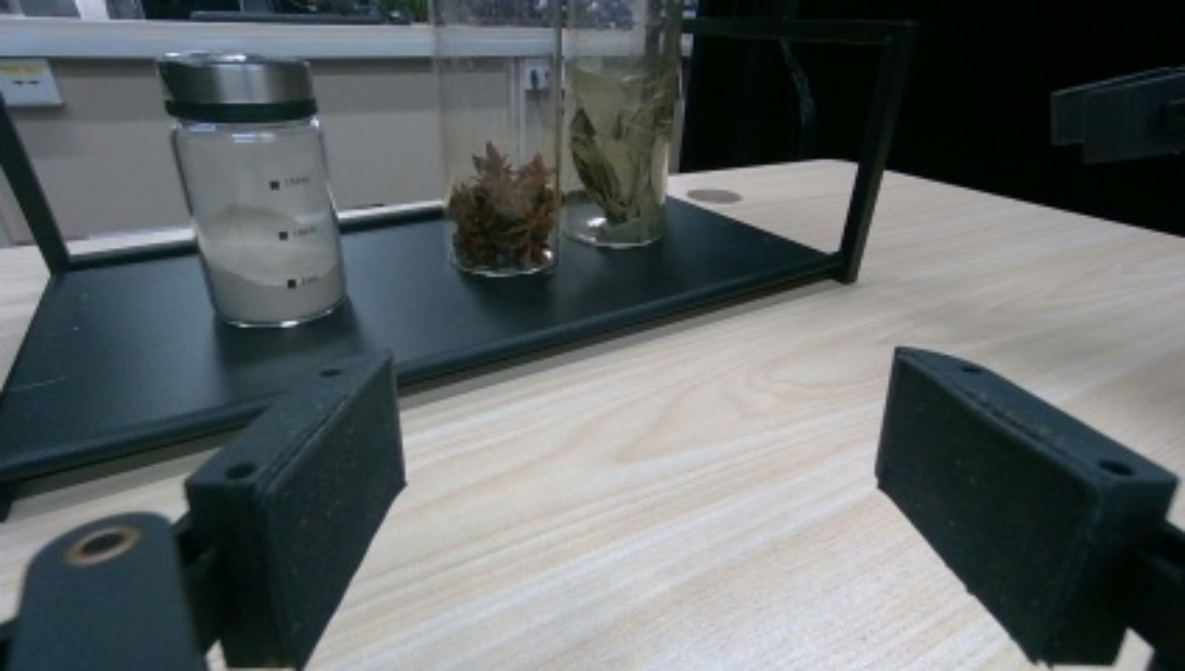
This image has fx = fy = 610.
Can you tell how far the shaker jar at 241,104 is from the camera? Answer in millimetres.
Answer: That's 226 millimetres.
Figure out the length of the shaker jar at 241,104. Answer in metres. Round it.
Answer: Maybe 0.11 metres.
